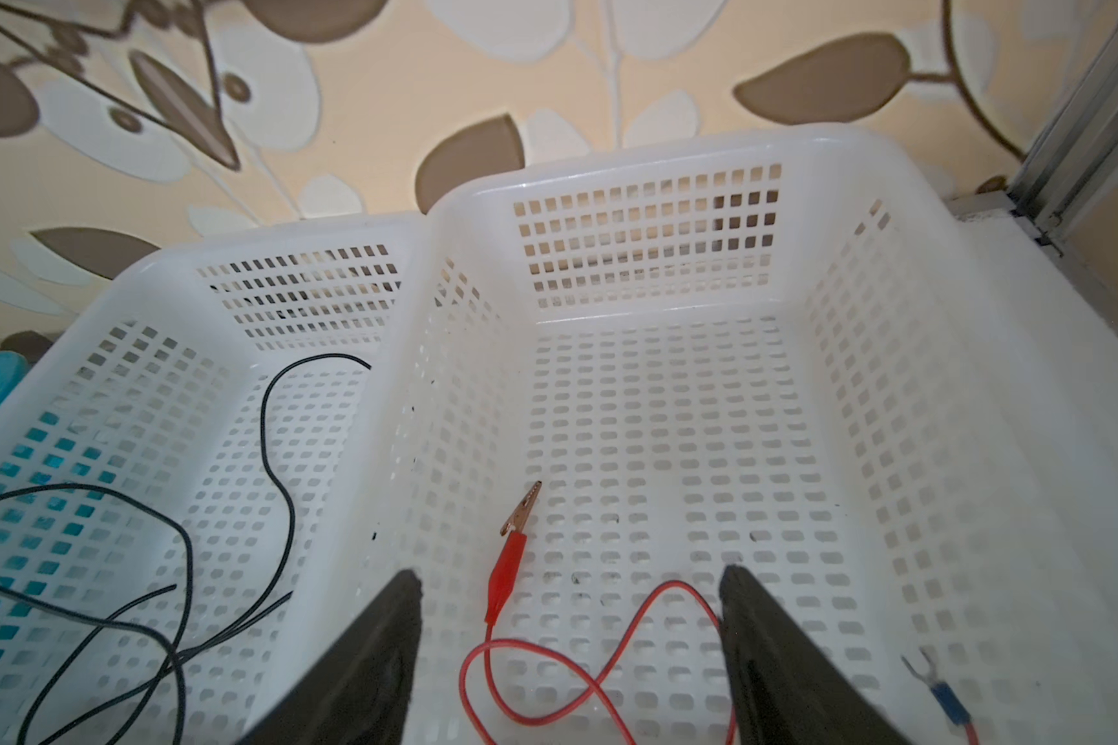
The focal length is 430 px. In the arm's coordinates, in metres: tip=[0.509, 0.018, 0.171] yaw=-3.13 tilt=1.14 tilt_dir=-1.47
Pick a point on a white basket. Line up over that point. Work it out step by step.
White basket: at (130, 412)
Where the gripper would land: (626, 658)
Gap right in the picture ≈ -0.332 m
Gap up in the picture ≈ 0.137 m
Picture right, in the arm's axes = (cos(yaw), sin(yaw)) = (cos(-3.13), sin(-3.13)) = (-1.000, -0.012)
Picture up, in the arm's axes = (-sin(yaw), cos(yaw)) = (0.012, -1.000)
Move = gap right × picture right + gap up × picture up = -0.332 × (-1.000, -0.012) + 0.137 × (0.012, -1.000) = (0.334, -0.133) m
Target = tip + move = (0.509, 0.018) + (0.334, -0.133) = (0.843, -0.115) m
Length of the move = √(0.334² + (-0.133)²) = 0.360 m
Lined up before moving (within 0.02 m)? 0.360 ≥ 0.02, so no
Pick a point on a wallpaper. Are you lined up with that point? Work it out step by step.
Wallpaper: at (161, 108)
Where the gripper would land: (626, 658)
Gap right in the picture ≈ -0.273 m
Gap up in the picture ≈ 0.278 m
Picture right, in the arm's axes = (cos(yaw), sin(yaw)) = (cos(-3.13), sin(-3.13)) = (-1.000, -0.012)
Picture up, in the arm's axes = (-sin(yaw), cos(yaw)) = (0.012, -1.000)
Move = gap right × picture right + gap up × picture up = -0.273 × (-1.000, -0.012) + 0.278 × (0.012, -1.000) = (0.276, -0.275) m
Target = tip + move = (0.509, 0.018) + (0.276, -0.275) = (0.785, -0.257) m
Length of the move = √(0.276² + (-0.275)²) = 0.390 m
Lined up (within 0.02 m)? 0.390 ≥ 0.02, so no
